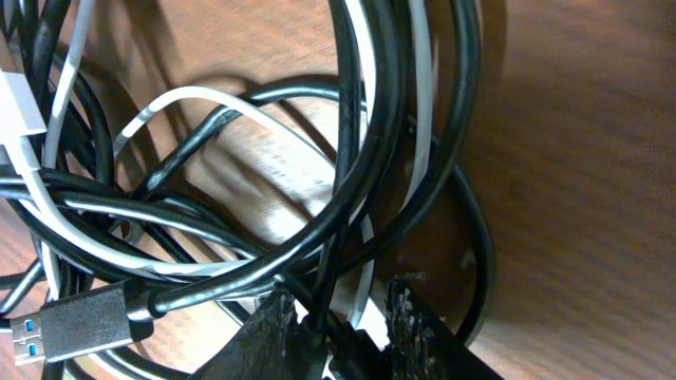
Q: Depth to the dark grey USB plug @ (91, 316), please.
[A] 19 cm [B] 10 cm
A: B
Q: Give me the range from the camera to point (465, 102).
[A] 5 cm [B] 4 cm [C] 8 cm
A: C
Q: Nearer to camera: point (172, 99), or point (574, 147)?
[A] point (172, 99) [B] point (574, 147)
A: B
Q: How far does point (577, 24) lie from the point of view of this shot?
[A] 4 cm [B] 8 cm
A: B
